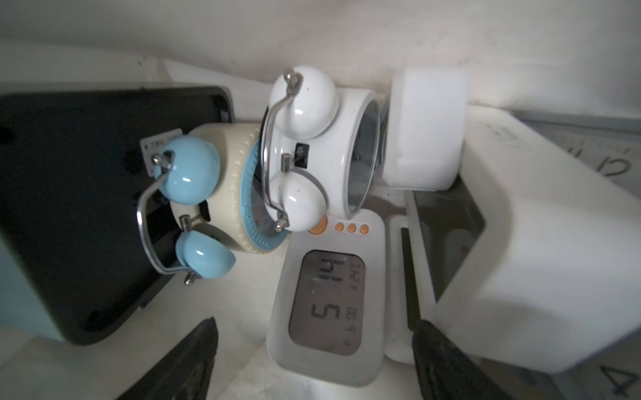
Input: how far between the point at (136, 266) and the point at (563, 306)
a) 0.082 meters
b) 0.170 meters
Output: b
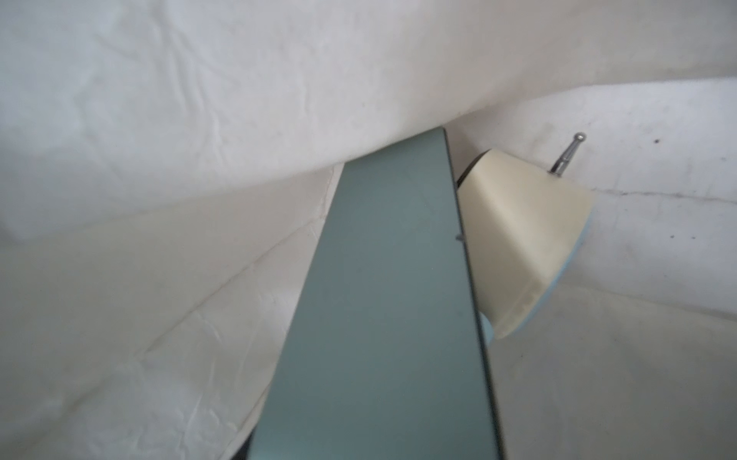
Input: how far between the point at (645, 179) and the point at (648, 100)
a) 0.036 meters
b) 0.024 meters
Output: a
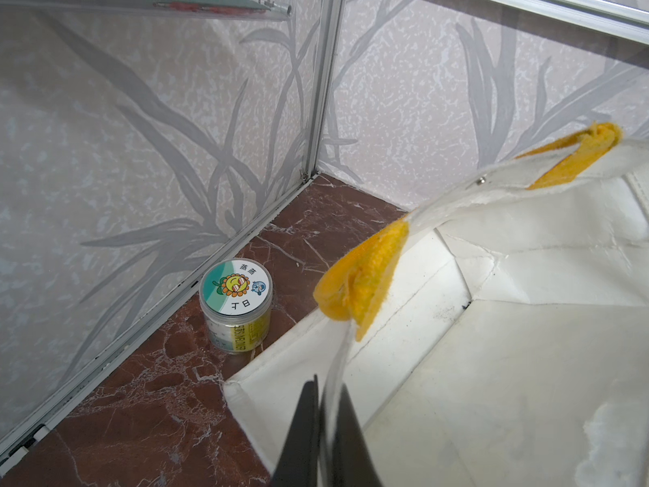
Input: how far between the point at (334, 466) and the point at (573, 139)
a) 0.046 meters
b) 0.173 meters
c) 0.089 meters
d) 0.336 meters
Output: b
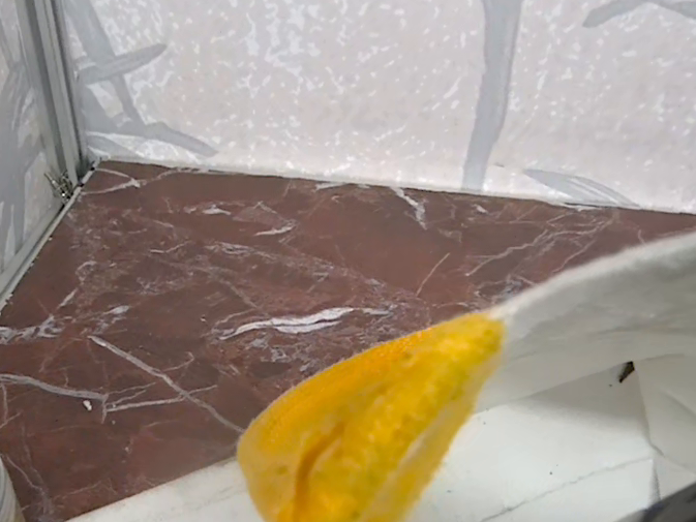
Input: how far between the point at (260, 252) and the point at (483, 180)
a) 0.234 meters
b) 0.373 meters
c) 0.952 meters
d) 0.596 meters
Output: a
